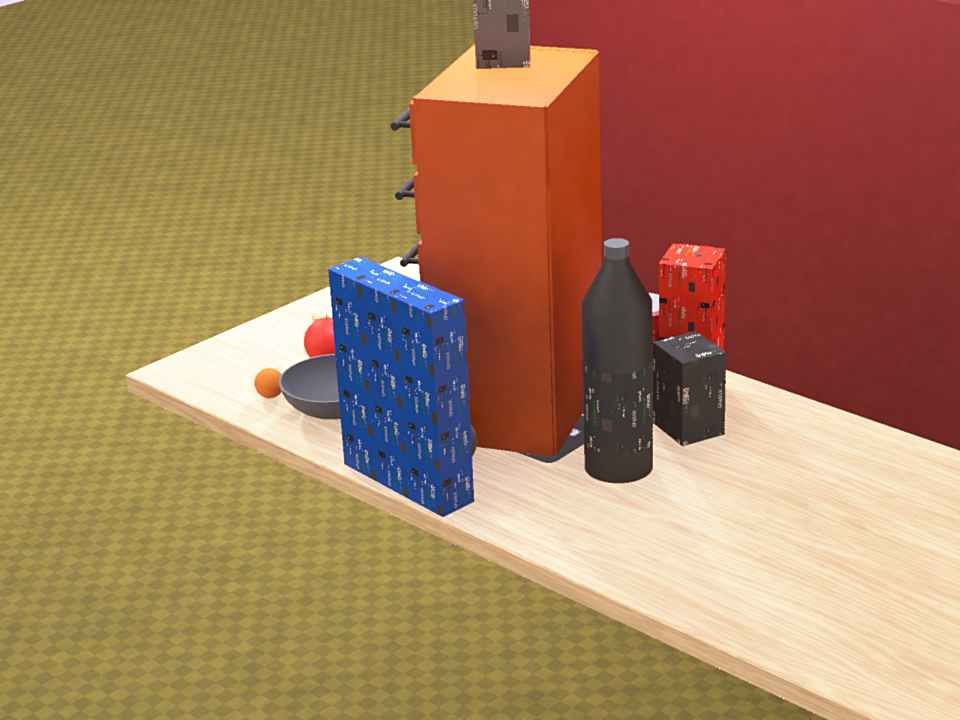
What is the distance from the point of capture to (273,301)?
181.14 inches

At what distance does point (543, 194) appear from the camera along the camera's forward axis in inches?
90.96

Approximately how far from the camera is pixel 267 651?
3271 mm

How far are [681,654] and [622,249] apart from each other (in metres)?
1.128

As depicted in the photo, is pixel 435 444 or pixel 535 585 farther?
pixel 535 585

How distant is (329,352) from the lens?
2704 mm

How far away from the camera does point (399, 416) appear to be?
2.342 metres

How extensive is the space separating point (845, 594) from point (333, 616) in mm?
1393

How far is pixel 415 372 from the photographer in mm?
2285

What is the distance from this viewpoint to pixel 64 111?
235.87 inches

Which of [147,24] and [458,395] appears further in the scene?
[147,24]

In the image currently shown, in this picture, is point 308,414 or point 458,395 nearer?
point 458,395

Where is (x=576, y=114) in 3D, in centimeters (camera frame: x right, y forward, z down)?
(12.1, 238.6, -30.9)

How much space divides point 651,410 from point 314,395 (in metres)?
0.514

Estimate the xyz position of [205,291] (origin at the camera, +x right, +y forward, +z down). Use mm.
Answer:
(-676, 4672, -169)

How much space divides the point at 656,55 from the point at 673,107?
86 millimetres

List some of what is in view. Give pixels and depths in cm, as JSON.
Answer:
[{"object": "ball", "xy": [268, 382], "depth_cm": 263.0}, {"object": "bottle", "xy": [617, 371], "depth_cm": 233.2}]

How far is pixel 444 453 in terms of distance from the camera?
7.579ft
